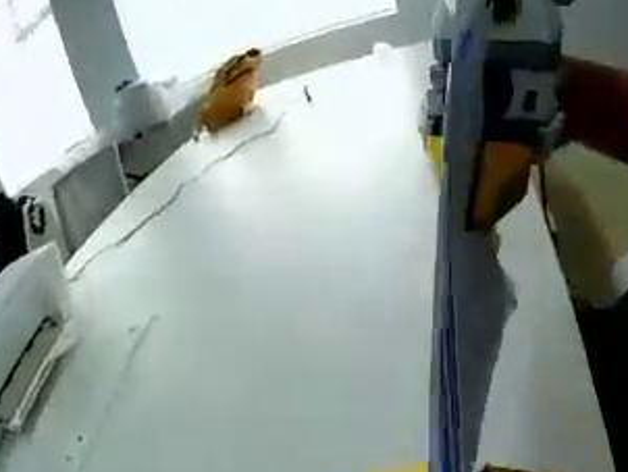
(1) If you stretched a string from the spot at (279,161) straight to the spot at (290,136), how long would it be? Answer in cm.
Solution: 16.9 cm
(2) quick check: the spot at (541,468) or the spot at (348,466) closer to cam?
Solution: the spot at (541,468)
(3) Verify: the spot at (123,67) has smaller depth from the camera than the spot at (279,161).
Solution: no
